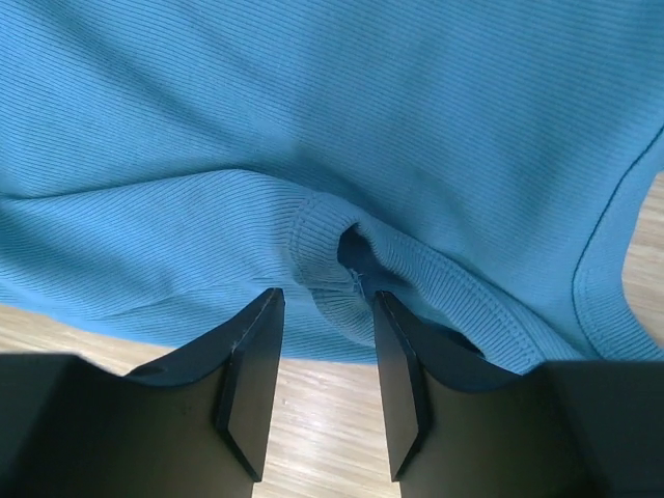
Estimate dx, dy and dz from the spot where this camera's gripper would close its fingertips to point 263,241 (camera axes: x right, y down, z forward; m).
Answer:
(-0.024, -0.021, 0.003)

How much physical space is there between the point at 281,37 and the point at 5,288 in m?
0.16

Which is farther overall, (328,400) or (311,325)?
(328,400)

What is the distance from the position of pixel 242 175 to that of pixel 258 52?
0.04m

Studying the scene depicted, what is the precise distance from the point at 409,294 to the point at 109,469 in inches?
4.95

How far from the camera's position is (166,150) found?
15.7cm

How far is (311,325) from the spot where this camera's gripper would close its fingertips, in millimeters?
29

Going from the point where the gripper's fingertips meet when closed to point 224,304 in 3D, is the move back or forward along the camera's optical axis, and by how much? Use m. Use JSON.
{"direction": "forward", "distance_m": 0.029}

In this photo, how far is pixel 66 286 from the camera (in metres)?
0.18

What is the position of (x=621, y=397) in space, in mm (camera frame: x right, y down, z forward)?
(24, 12, 33)

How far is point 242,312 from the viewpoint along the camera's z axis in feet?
0.37

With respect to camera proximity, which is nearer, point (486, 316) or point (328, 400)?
point (486, 316)

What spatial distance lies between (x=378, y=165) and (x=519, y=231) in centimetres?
5.5

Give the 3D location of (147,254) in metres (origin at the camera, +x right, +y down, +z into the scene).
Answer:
(-0.079, 0.003, 0.172)

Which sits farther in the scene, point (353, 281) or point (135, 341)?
point (135, 341)

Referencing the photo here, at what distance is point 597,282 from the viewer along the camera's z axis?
0.15 meters

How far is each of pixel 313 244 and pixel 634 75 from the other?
110mm

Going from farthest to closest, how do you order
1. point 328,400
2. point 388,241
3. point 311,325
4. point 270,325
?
point 328,400 → point 311,325 → point 388,241 → point 270,325

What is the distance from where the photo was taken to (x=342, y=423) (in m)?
0.21

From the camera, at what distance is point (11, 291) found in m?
0.18

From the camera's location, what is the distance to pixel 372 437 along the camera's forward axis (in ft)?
0.68

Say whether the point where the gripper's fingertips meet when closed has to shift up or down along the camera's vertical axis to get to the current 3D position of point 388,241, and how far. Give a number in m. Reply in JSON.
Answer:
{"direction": "up", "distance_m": 0.021}

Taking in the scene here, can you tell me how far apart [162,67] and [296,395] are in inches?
6.21

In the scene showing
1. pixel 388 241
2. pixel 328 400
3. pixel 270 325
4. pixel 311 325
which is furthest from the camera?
pixel 328 400

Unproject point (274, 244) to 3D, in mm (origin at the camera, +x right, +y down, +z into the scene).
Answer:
(-22, -2, 150)

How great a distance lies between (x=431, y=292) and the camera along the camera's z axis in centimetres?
15.0

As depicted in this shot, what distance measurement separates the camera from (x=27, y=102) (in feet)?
0.51
